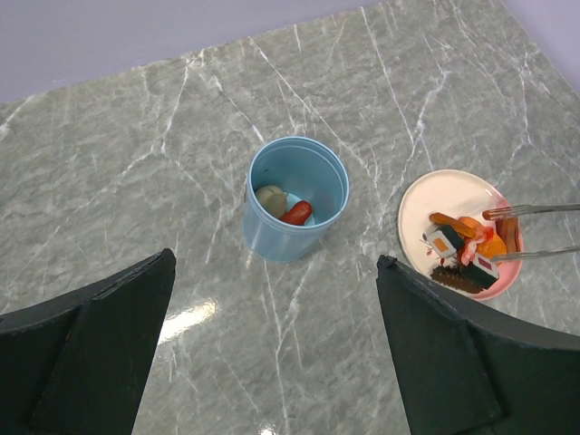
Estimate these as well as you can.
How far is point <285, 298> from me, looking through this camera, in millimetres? 480
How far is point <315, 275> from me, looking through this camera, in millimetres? 497
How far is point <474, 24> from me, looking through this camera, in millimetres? 725
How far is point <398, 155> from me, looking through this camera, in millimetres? 586
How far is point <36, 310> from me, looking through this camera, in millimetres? 85
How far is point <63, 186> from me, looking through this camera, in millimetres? 480
